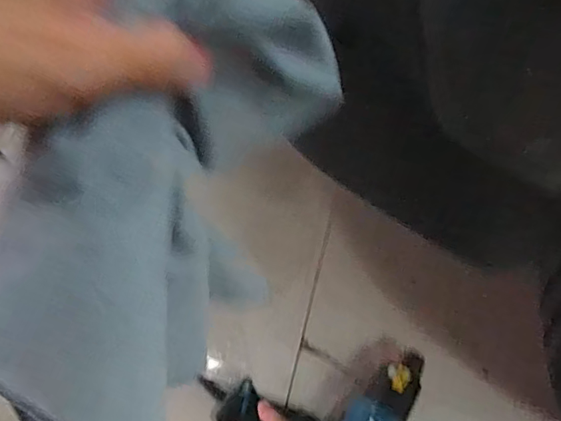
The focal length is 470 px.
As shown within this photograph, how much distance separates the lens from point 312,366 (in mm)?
689

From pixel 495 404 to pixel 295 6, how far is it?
2.193ft

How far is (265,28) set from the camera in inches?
6.12

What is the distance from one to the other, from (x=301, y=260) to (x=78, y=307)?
0.610m

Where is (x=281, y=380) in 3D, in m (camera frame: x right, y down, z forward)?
(-0.001, 0.238, 0.675)

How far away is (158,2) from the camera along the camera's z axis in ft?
0.482

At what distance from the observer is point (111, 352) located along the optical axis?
168mm

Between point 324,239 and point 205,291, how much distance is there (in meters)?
0.578

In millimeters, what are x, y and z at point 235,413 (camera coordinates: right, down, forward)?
(-60, 268, 632)

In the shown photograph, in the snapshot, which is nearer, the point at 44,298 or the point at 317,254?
the point at 44,298

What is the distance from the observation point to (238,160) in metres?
0.189

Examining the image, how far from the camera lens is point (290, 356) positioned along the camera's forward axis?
0.694m

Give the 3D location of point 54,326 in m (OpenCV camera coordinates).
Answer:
(-0.081, 0.041, 0.163)

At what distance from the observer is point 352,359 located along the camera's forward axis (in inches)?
27.28

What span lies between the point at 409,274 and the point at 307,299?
18.8 centimetres

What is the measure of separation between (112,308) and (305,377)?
562 millimetres

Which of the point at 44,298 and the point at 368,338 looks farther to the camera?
the point at 368,338

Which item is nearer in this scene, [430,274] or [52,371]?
[52,371]

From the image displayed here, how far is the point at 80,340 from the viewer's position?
165 millimetres

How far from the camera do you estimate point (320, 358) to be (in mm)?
695

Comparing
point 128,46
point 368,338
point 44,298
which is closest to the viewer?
point 128,46

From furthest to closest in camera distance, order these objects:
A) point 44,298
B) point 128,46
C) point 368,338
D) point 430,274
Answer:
point 430,274
point 368,338
point 44,298
point 128,46
